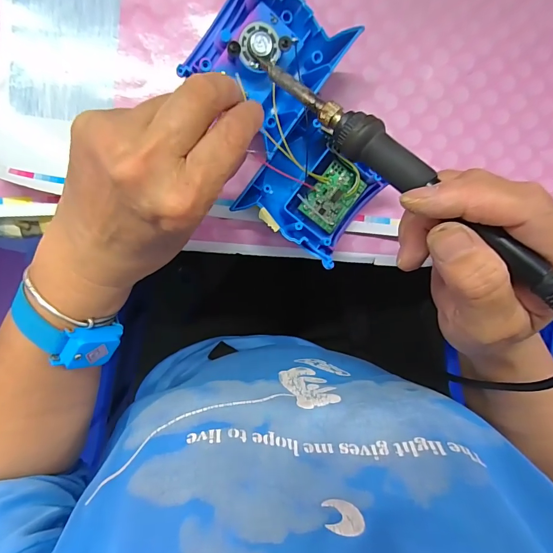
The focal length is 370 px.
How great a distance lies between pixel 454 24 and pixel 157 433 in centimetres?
34.9

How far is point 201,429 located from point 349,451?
0.093 meters

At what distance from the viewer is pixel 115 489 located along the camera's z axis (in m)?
0.192

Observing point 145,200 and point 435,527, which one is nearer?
point 145,200

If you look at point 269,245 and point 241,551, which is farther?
point 269,245

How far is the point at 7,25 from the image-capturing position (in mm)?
235

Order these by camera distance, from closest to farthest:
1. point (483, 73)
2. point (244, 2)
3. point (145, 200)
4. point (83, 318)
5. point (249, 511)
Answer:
point (145, 200) < point (249, 511) < point (83, 318) < point (244, 2) < point (483, 73)

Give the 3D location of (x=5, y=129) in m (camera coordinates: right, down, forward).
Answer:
(-0.185, -0.100, 0.237)

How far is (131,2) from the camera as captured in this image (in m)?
0.249

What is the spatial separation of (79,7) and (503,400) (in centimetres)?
40.3

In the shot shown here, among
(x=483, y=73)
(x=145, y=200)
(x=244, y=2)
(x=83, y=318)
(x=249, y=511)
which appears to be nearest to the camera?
(x=145, y=200)

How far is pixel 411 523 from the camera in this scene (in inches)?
7.45

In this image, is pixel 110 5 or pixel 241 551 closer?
pixel 241 551

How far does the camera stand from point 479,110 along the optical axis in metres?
0.293

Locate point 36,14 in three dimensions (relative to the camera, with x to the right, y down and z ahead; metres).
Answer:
(-0.162, -0.176, 0.238)

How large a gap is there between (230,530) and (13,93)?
0.301 meters

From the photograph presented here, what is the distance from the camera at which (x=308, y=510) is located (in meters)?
0.190

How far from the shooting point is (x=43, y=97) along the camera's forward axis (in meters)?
0.243

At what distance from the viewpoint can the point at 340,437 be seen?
0.235 metres

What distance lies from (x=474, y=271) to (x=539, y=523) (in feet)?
0.456

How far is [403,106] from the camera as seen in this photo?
28.5 centimetres

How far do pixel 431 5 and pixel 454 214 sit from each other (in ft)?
0.665

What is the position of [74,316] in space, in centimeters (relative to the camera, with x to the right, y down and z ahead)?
(-12.2, 2.4, 21.0)
